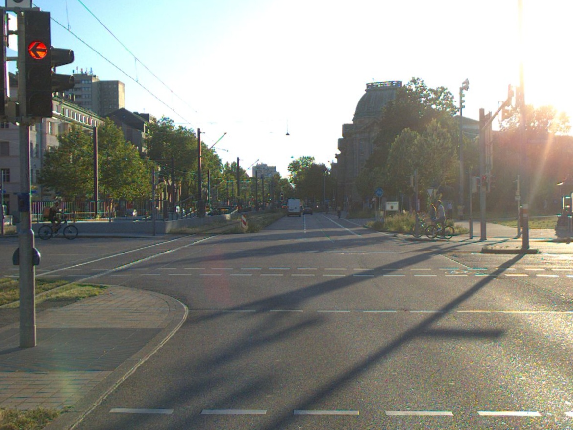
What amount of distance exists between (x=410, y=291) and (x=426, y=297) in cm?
85

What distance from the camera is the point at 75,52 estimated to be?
8.95m

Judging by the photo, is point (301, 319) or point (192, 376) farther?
point (301, 319)

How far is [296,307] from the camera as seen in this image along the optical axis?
1224cm

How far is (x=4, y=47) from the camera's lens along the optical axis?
28.2 feet

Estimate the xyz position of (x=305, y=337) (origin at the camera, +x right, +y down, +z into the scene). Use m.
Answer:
(0.23, 1.39, 9.47)

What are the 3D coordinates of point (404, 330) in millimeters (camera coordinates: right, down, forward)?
(1494, 1404, 10000)

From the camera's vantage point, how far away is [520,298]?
1331cm

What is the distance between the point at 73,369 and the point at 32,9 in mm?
3787

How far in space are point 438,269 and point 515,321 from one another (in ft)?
28.4

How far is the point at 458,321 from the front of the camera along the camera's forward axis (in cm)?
1060

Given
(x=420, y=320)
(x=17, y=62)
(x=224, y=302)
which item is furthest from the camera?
(x=224, y=302)

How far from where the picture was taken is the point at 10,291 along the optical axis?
15.2 meters

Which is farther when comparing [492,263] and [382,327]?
[492,263]

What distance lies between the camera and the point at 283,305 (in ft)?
41.0

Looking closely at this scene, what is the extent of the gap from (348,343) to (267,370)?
156 centimetres

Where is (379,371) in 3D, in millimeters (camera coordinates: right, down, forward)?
(872, 1405, 7409)

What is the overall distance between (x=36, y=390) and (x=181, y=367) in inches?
56.7

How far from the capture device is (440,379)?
7.05 meters

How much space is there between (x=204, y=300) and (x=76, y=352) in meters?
4.73

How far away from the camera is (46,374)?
23.9 ft

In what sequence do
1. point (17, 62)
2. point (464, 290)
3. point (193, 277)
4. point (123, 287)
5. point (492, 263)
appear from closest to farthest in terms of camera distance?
1. point (17, 62)
2. point (464, 290)
3. point (123, 287)
4. point (193, 277)
5. point (492, 263)

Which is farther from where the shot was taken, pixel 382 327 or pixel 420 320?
pixel 420 320
